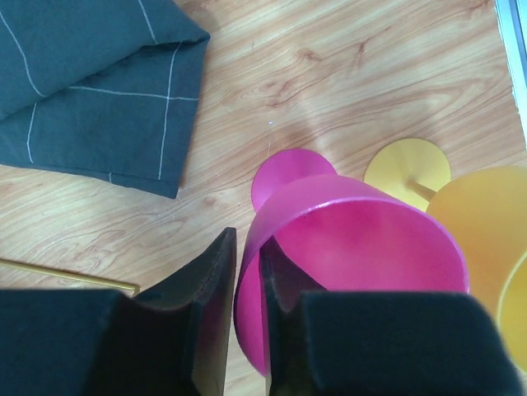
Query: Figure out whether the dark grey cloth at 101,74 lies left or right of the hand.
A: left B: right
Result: A: left
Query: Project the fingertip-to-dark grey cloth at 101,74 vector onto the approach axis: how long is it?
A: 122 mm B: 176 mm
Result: A: 122 mm
